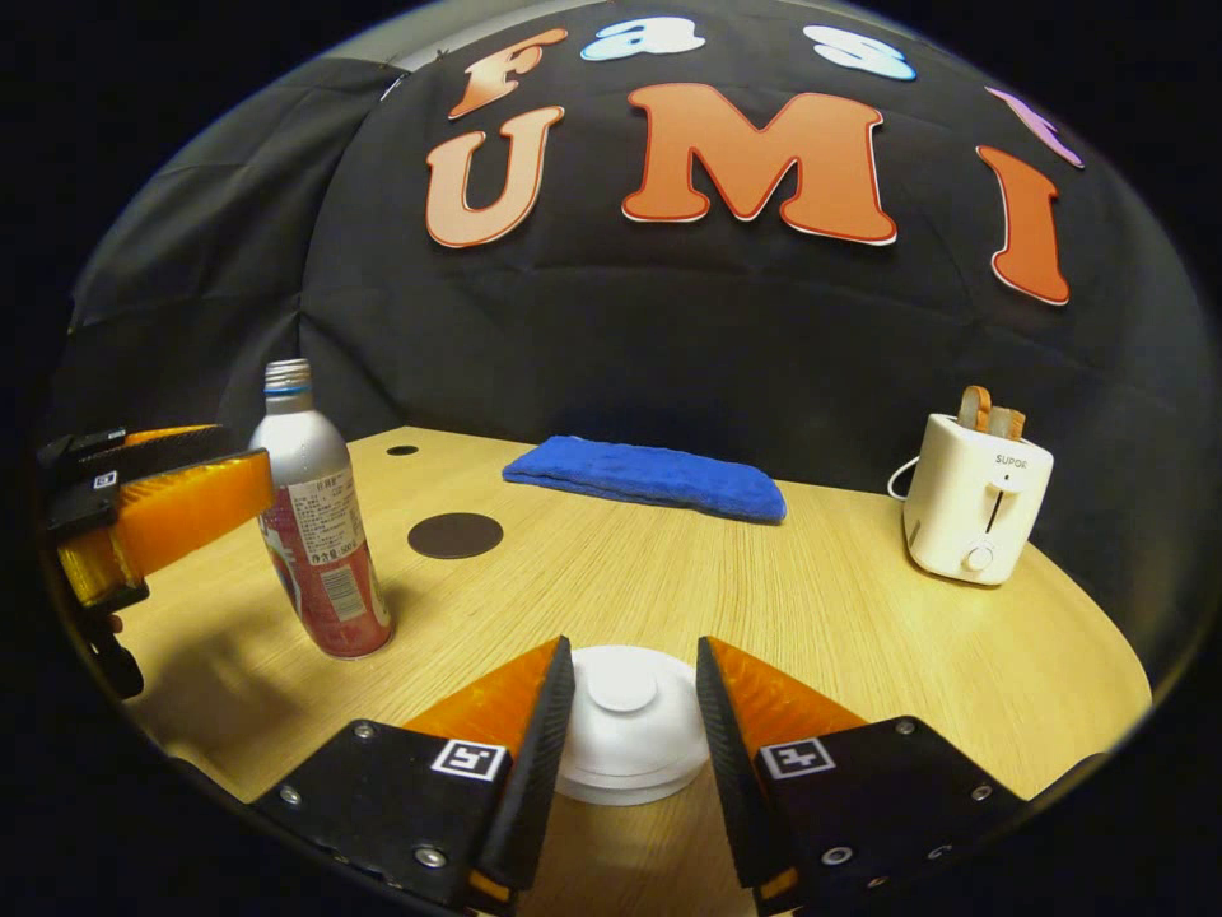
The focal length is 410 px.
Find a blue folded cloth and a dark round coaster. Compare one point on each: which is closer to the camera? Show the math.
Blue folded cloth: pixel (646, 476), depth ~ 53.5 cm
Dark round coaster: pixel (456, 534), depth ~ 39.0 cm
Compare the depths: 39.0 < 53.5
Closer to the camera: dark round coaster
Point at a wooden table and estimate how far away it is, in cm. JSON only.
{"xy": [830, 610], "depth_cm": 29.4}
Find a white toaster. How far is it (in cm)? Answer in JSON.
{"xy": [978, 510], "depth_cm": 28.3}
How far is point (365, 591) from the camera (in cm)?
19.8
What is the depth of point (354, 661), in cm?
19.6
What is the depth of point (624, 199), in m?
0.499
